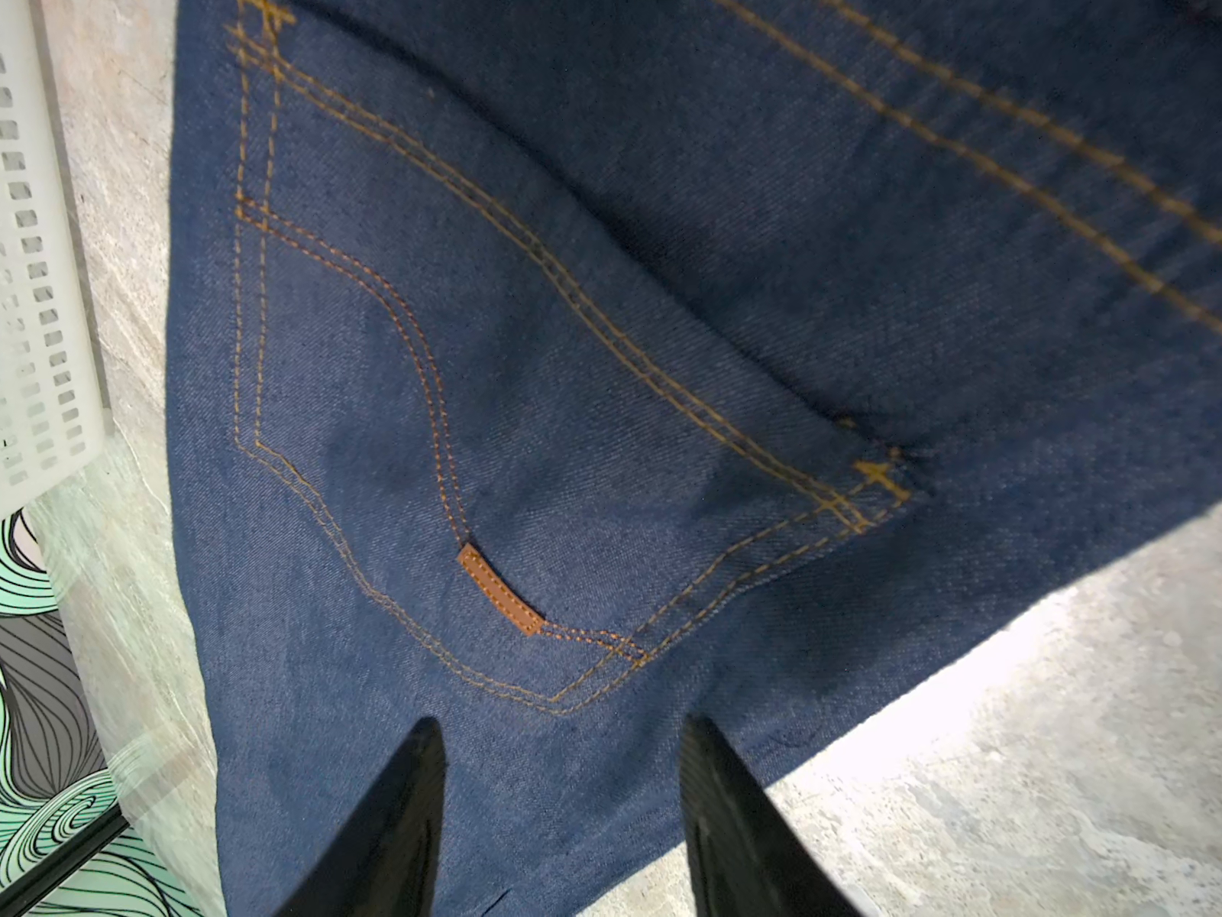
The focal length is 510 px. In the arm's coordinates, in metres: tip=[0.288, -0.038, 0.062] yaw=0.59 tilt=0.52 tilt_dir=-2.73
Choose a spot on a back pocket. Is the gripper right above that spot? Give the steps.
Back pocket: pixel (440, 436)
Where the gripper would land: (638, 606)
Gap right in the image ≈ -0.057 m
Gap up in the image ≈ 0.034 m
Image right, in the arm's axes = (cos(yaw), sin(yaw)) = (cos(0.59), sin(0.59)) = (0.831, 0.556)
Image up, in the arm's axes = (-sin(yaw), cos(yaw)) = (-0.556, 0.831)
Move = gap right × image right + gap up × image up = -0.057 × (0.831, 0.556) + 0.034 × (-0.556, 0.831) = (-0.066, -0.003) m
New position = tip + move = (0.288, -0.038) + (-0.066, -0.003) = (0.222, -0.041) m
Length of the move = √((-0.066)² + (-0.003)²) = 0.066 m
Lined up (within 0.02 m)? 0.066 ≥ 0.02, so no
